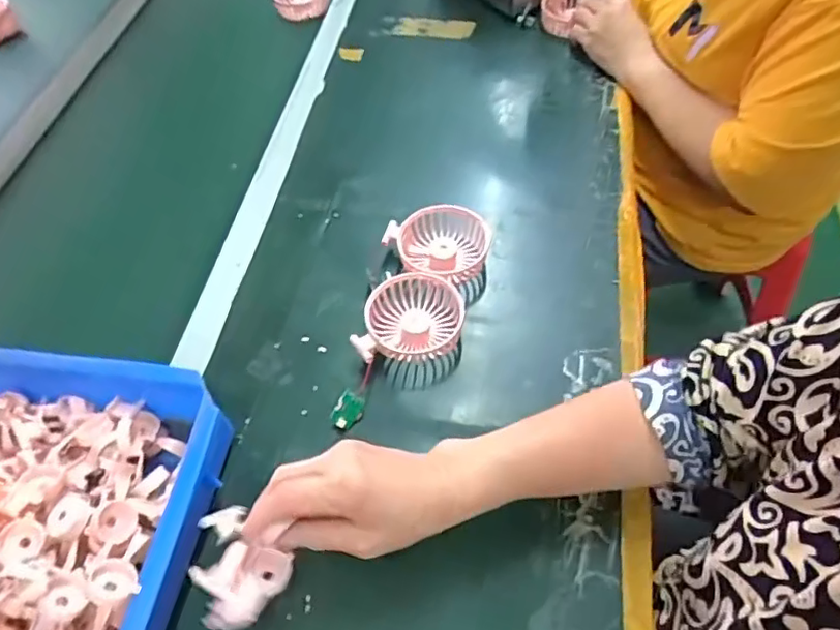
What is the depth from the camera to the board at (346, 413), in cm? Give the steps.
Edges: (356, 391), (340, 431)
Real size parallel to the image plane ≈ 3.8 cm
Size in pixels = √((356 − 340)² + (431 − 391)²) = 43 px
Focal length ≈ 610 px
Depth = focal length × real size ÷ size in pixels = 610 × 3.8 ÷ 43 = 53.9 cm
